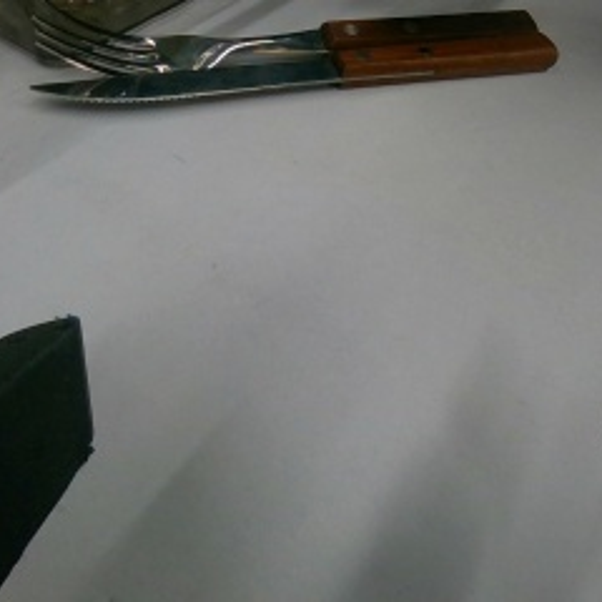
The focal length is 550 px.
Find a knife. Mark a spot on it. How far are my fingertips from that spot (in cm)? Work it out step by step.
Where the fingertips would meet: at (349, 337), depth: about 11.4 cm
Knife: at (482, 56), depth: about 21.9 cm
Ahead = object depth - fingertip depth = 21.9 - 11.4 = 10.5 cm
Right of the fingertips: about 6.3 cm
Down from the fingertips: about -10.6 cm
Distance = sqrt(ahead^2 + right^2 + down^2) = sqrt(10.5^2 + 6.3^2 + (-10.6)^2) = 16.2 cm
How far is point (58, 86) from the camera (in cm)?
18.8
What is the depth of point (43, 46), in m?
0.193
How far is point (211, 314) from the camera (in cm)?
14.3
